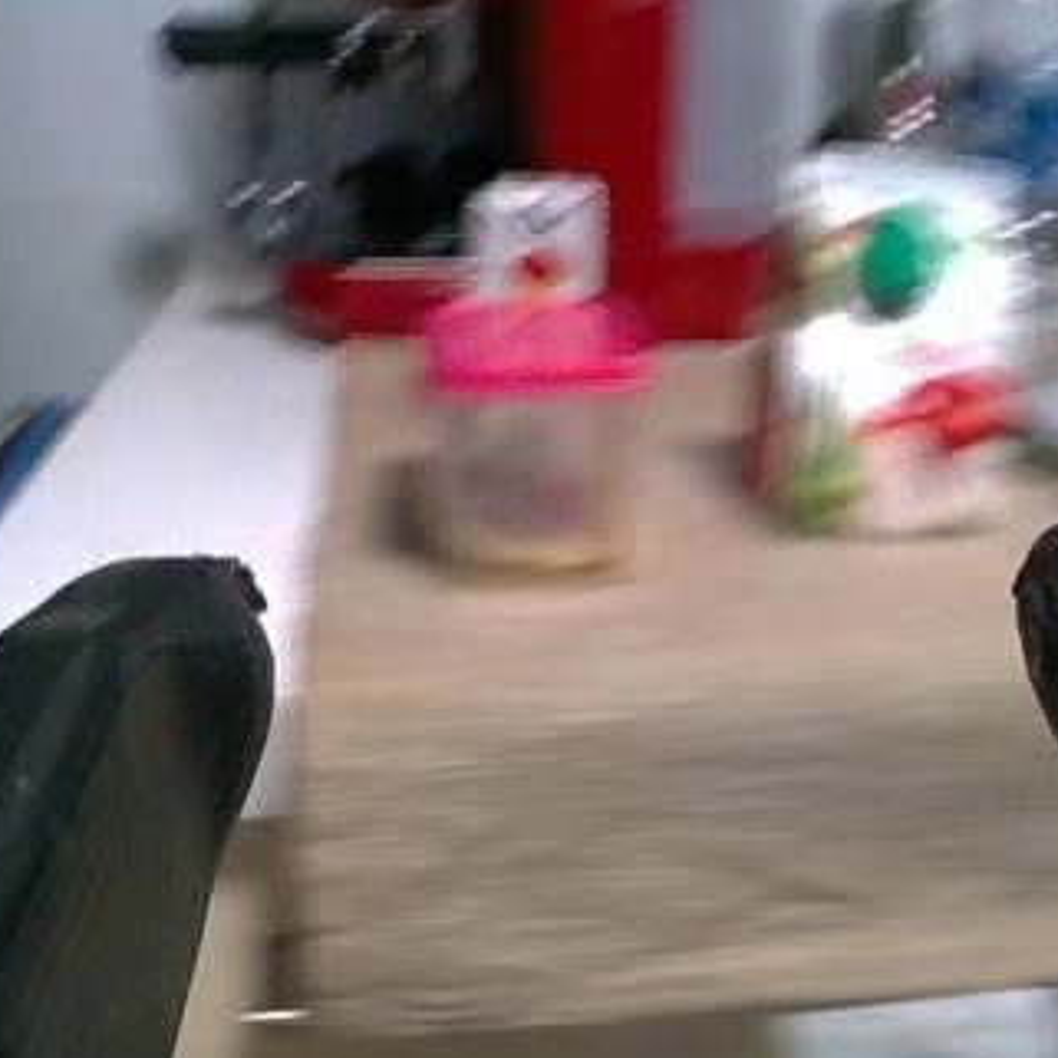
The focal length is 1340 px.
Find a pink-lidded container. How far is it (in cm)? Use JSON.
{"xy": [535, 380], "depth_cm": 36.3}
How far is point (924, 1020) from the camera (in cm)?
36.2
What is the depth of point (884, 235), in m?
0.406
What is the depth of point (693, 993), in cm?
34.7
